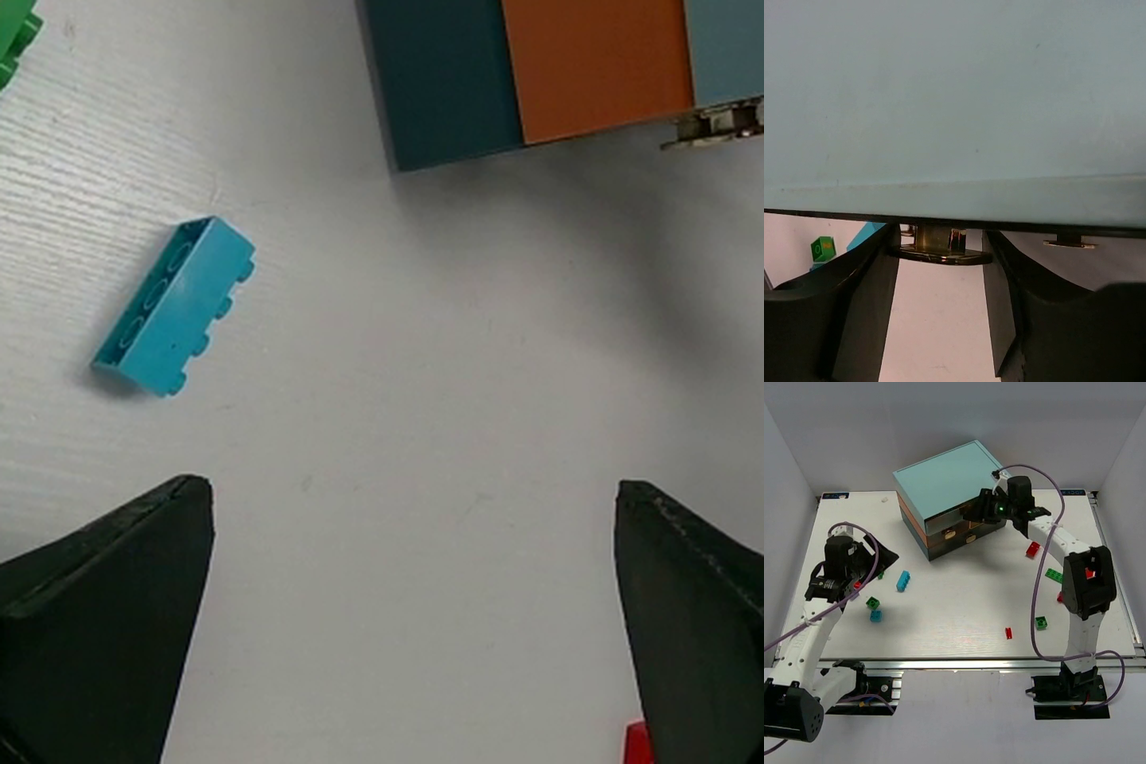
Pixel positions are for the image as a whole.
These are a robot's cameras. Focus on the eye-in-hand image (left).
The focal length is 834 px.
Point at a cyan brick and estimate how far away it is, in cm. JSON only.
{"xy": [174, 303], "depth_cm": 28.3}
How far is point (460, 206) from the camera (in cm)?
39.4
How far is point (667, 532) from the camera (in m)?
0.114
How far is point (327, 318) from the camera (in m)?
0.355
